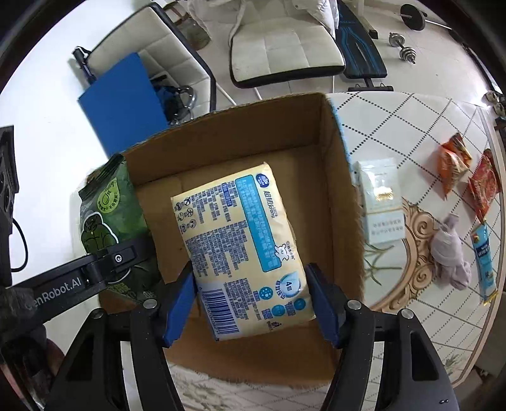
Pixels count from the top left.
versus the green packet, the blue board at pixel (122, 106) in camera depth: farther
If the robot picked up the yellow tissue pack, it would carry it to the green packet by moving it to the left in the frame.
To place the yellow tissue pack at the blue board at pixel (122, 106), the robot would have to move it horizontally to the left in the image.
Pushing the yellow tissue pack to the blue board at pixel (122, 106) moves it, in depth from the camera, farther
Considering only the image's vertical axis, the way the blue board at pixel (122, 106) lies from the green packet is up.
